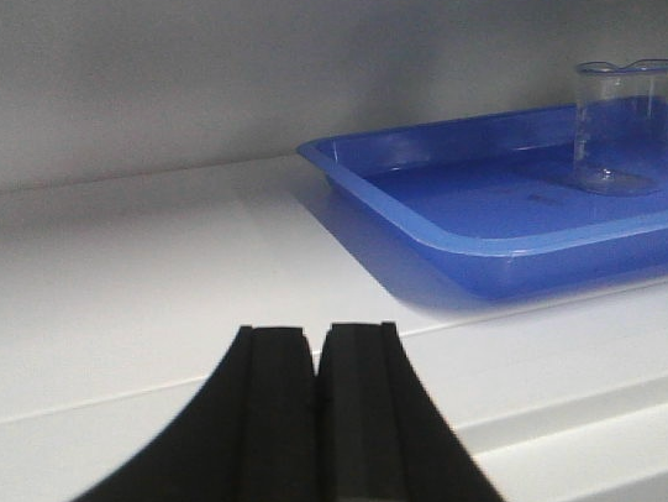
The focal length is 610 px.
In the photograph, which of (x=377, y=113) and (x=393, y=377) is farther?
(x=377, y=113)

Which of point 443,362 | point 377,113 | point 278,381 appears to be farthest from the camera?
point 377,113

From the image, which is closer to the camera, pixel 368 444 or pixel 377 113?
pixel 368 444

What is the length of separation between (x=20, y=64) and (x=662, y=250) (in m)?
0.466

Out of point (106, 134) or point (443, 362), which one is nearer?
point (443, 362)

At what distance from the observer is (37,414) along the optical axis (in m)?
0.221

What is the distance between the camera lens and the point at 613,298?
10.47 inches

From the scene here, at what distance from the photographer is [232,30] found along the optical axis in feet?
1.688

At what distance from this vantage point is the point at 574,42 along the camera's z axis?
2.035 feet

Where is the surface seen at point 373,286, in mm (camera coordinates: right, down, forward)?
(19, 17, 294)

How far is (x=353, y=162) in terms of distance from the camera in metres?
0.461

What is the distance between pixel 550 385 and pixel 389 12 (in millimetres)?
429

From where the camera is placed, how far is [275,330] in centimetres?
11.2

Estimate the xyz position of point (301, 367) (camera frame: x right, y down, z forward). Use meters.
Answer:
(-0.005, 0.019, 0.100)

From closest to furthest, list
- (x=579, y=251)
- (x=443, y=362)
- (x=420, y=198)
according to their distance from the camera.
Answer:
(x=443, y=362) → (x=579, y=251) → (x=420, y=198)

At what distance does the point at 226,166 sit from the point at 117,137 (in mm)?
97

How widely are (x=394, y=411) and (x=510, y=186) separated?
36.0 cm

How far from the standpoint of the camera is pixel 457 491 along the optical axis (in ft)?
0.245

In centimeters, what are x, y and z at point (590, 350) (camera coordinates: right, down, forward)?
(9.4, 3.6, 23.2)

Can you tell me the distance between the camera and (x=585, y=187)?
404mm

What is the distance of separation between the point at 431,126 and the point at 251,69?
17.1 centimetres

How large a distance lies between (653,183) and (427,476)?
1.225 ft

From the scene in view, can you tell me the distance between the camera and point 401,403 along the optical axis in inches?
3.63
